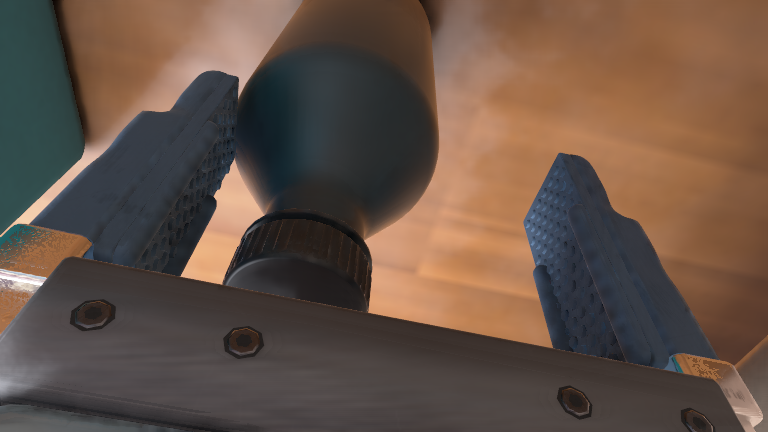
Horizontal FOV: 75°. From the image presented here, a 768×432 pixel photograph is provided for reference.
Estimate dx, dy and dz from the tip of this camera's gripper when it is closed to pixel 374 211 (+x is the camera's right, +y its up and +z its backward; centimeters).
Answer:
(-0.5, -1.7, 1.8)

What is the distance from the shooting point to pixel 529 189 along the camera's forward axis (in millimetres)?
299

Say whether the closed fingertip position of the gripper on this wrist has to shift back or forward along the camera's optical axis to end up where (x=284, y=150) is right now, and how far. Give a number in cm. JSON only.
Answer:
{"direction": "back", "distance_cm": 2.2}

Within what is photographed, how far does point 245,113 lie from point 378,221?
50mm

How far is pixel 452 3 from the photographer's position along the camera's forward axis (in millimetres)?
237

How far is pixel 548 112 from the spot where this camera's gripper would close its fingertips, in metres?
0.15

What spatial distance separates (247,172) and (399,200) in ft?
0.15

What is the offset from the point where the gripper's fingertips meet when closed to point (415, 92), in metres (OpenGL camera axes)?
(0.006, 0.018, 0.006)

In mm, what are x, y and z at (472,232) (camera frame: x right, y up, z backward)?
(57, -11, -321)

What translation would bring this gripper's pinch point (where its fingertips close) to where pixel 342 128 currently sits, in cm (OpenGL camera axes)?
(-1.4, 0.4, 2.2)

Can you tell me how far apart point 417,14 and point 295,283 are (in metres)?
0.15

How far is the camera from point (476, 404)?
0.06m

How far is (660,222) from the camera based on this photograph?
1.012 ft

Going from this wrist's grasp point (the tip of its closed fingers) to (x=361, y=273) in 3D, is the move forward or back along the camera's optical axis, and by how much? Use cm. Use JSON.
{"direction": "back", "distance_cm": 4.6}

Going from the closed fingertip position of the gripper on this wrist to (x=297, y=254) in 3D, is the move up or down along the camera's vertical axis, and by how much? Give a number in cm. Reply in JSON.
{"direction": "down", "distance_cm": 2.6}

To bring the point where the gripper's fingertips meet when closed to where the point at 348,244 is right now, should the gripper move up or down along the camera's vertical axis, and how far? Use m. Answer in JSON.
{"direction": "down", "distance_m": 0.025}

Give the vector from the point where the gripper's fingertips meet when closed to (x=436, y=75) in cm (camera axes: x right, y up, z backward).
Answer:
(2.5, 5.5, -10.7)

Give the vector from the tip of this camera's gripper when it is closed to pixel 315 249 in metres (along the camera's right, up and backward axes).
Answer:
(-0.017, -0.025, 0.052)

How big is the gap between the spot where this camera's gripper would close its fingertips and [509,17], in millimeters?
130

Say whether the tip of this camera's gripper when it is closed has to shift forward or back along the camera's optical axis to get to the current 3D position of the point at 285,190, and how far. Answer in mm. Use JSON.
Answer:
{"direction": "back", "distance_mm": 29}
